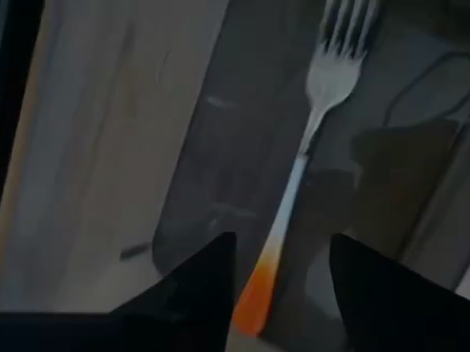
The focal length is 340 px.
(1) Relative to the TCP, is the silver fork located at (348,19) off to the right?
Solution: yes
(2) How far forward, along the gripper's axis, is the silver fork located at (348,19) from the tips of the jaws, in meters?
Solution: 0.067 meters.
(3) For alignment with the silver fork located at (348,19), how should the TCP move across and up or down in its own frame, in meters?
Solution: Right: 0.028 meters / up: 0.076 meters.
